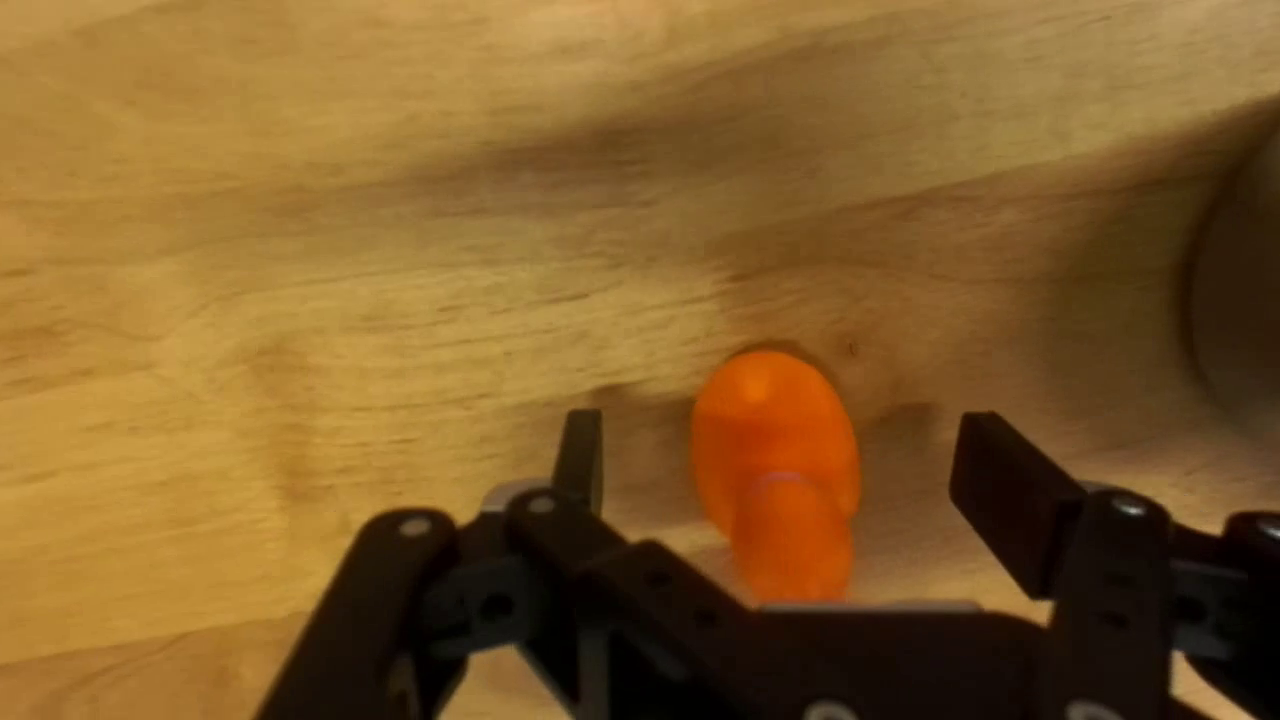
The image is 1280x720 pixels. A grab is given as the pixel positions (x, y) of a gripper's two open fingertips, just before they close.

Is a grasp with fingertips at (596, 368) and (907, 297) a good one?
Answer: No

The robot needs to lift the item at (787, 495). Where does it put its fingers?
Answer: [[725, 570], [835, 322]]

